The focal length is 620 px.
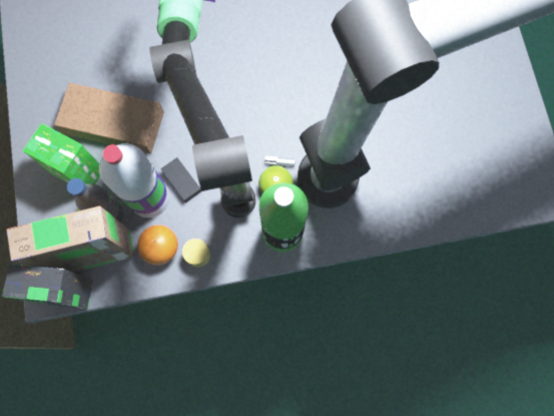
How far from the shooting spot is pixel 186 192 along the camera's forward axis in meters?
1.319

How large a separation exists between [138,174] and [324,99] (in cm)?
49.4

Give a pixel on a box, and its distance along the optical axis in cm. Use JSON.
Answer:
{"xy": [47, 286], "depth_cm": 112.0}

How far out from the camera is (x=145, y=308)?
2187mm

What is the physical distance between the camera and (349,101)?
87.8 centimetres

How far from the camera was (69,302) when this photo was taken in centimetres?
117.5

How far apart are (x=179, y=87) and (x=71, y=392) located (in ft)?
5.252

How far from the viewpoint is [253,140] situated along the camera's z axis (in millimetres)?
1371

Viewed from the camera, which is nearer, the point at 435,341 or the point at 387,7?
the point at 387,7

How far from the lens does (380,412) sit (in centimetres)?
210.6

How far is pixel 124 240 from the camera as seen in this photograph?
4.100 ft

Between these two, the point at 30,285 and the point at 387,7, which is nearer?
the point at 387,7

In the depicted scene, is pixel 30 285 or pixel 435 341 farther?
pixel 435 341

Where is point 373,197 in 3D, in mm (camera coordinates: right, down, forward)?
(209, -22, 1341)

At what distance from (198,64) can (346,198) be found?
0.462m

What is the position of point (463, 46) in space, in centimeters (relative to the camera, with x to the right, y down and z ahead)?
(24.2, -21.0, 79.5)

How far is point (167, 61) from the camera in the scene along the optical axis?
913mm

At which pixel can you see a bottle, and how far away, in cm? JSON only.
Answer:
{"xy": [134, 179], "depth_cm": 109.8}

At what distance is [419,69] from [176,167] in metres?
0.707
